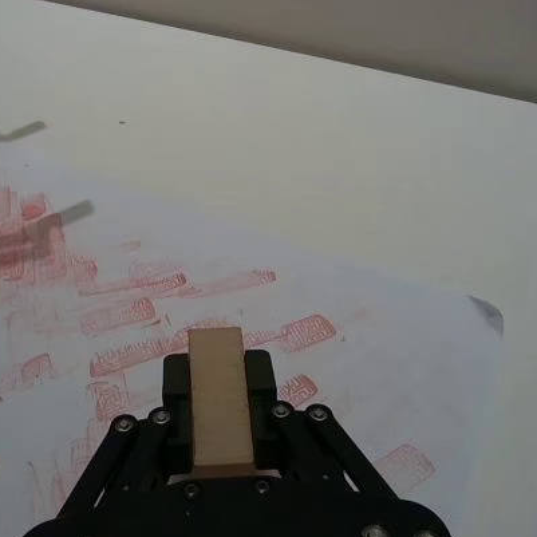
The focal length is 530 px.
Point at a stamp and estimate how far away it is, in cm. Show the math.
Location: (218, 399)
Endpoints: (191, 403), (248, 400)
Size in pixels = √((248 − 191)² + (403 − 400)²) = 57 px
Actual size ≈ 1.6 cm
Depth = focal length × actual size ÷ size in pixels = 530 × 1.6 ÷ 57 = 14.9 cm
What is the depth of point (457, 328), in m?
0.21
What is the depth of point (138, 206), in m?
0.27
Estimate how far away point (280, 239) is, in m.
0.25
